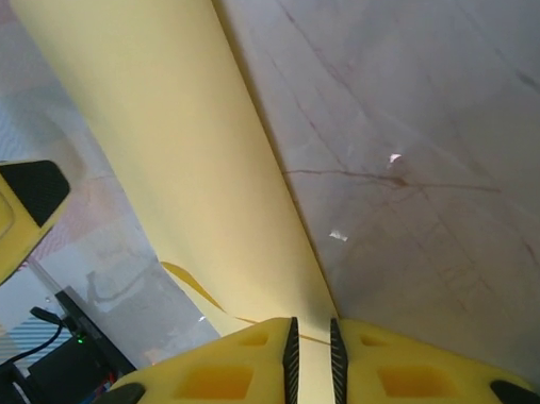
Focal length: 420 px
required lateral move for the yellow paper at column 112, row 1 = left
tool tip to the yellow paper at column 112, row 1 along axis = 1 inch
